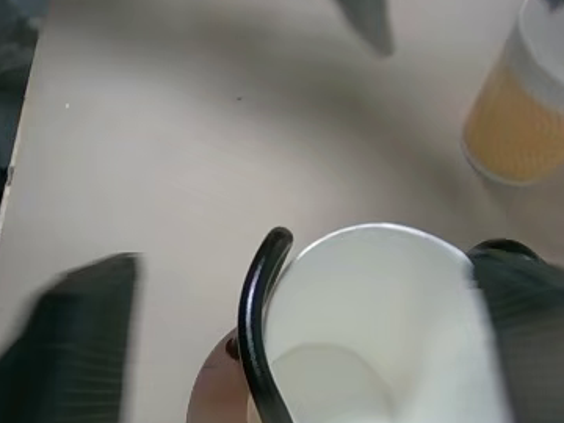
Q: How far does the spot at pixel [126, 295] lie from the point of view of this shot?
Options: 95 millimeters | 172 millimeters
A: 95 millimeters
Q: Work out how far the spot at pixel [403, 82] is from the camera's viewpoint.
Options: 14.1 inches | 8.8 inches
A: 14.1 inches
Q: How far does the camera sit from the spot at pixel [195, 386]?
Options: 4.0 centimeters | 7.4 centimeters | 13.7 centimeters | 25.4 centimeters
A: 25.4 centimeters
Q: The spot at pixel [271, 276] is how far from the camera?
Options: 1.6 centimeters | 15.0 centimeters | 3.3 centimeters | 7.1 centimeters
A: 15.0 centimeters
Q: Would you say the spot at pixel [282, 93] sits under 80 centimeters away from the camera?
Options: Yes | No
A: Yes
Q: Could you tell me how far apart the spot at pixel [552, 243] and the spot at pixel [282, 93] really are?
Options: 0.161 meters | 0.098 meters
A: 0.161 meters
